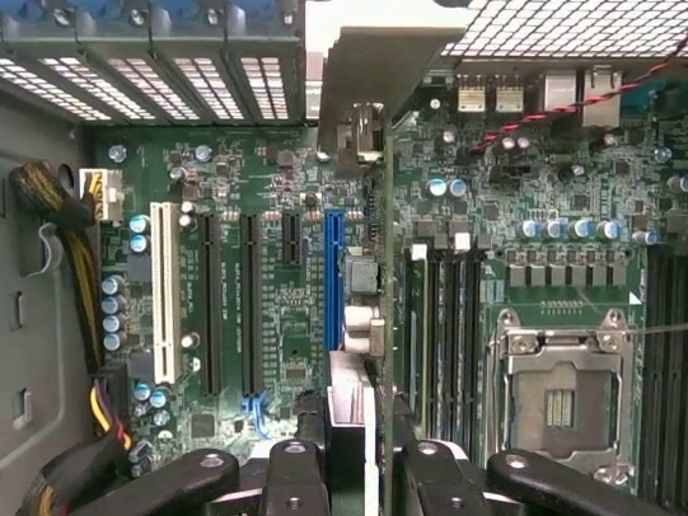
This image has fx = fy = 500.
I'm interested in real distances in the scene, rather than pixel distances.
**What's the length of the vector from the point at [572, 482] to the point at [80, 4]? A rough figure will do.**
0.16 m

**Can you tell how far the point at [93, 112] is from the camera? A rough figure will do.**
0.21 m

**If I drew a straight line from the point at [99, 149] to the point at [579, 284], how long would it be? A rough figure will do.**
0.24 m

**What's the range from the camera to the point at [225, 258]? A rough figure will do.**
0.24 m

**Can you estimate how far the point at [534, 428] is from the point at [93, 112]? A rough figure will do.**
0.26 m

